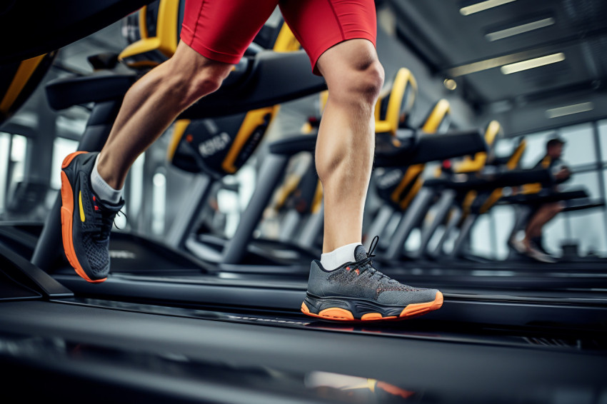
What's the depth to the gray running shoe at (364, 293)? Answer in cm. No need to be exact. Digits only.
132
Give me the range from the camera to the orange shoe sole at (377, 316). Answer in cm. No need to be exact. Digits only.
130
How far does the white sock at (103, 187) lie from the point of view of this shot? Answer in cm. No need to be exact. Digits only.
154
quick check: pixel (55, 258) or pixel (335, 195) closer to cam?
pixel (335, 195)
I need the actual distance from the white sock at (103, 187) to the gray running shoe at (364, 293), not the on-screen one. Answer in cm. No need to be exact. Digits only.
68
